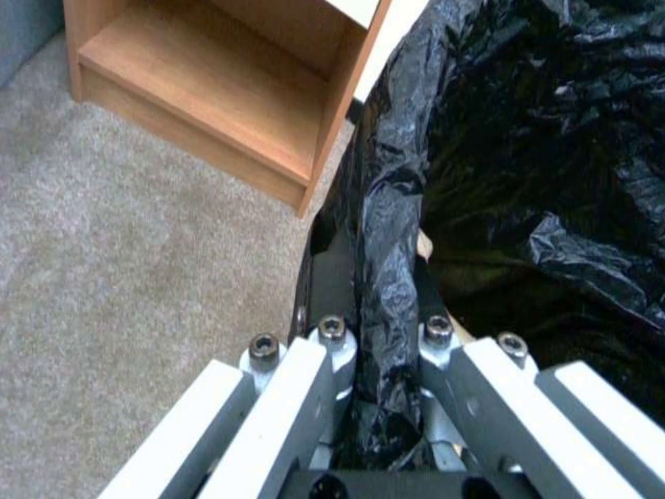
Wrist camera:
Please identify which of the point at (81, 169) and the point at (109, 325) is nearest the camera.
point at (109, 325)
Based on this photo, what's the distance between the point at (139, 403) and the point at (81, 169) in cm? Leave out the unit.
27.3
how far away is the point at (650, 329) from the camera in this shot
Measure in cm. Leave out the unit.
19.6
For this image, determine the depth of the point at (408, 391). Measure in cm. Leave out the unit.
8.4
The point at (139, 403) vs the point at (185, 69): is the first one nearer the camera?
yes
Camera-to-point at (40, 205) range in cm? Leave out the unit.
42.2
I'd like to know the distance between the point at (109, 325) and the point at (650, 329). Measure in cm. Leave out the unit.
48.7
